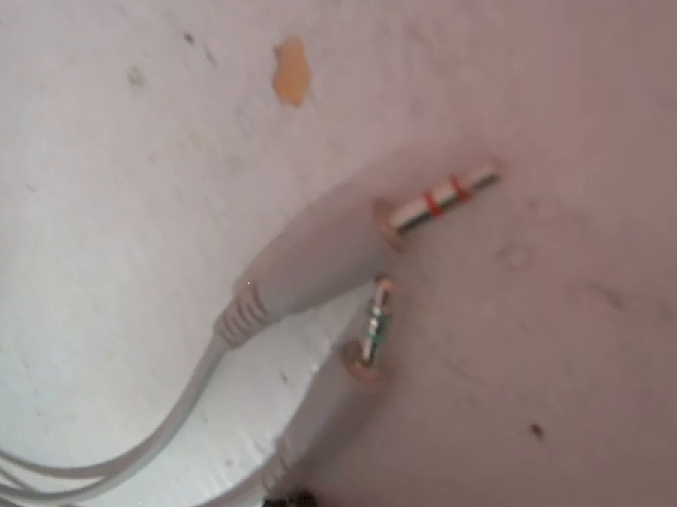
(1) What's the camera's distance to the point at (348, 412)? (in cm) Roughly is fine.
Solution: 8 cm
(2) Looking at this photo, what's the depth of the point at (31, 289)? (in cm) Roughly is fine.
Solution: 10 cm
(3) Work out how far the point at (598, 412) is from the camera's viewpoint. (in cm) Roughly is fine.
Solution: 7 cm
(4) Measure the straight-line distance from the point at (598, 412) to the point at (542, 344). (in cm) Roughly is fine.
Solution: 1 cm
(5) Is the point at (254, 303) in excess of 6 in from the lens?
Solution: no
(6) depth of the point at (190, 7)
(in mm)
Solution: 66 mm
